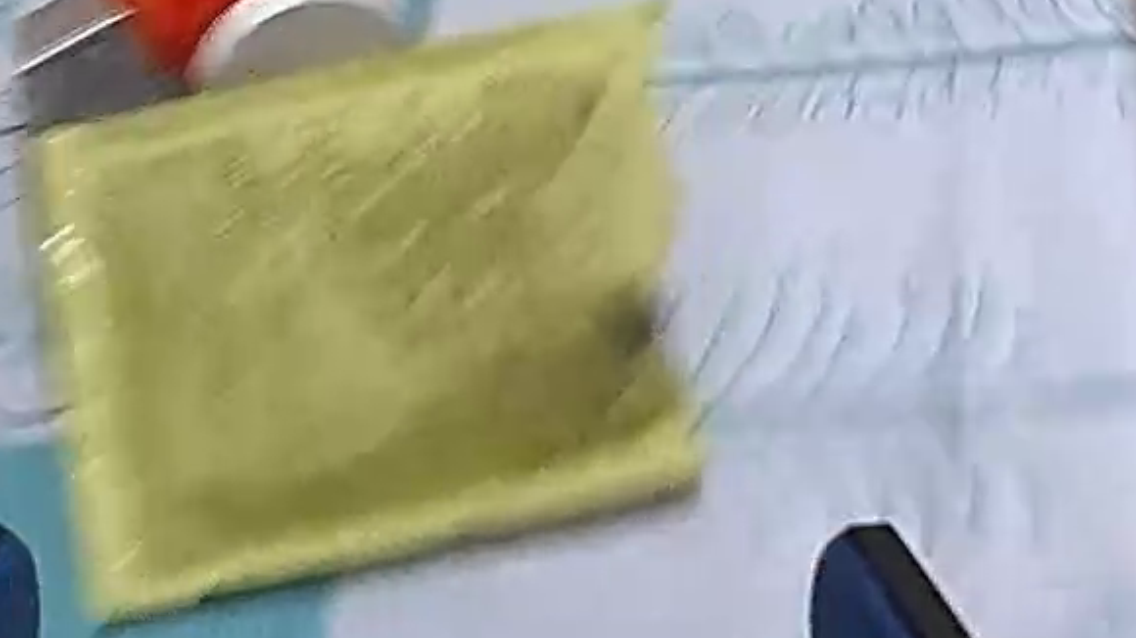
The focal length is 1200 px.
To push the green-yellow pouch aside, should the gripper travel along the left or right part of the frame?
Answer:
left
Which way should the green-yellow pouch slide to reach the nearer side edge of the photo, right or left?
Answer:
left
